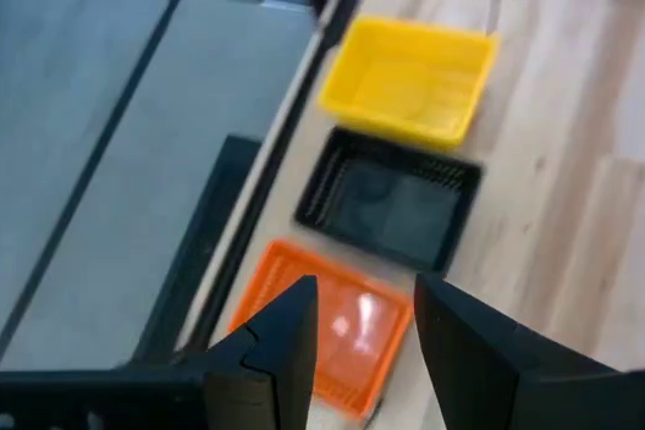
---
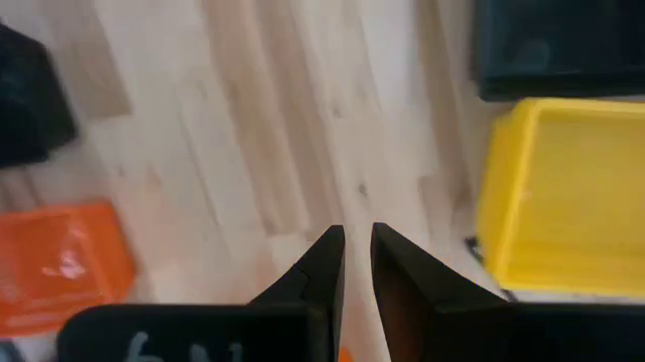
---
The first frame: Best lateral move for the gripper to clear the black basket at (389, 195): left.
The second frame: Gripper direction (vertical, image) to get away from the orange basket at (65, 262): up.
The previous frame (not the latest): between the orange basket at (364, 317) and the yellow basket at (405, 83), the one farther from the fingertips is the yellow basket.
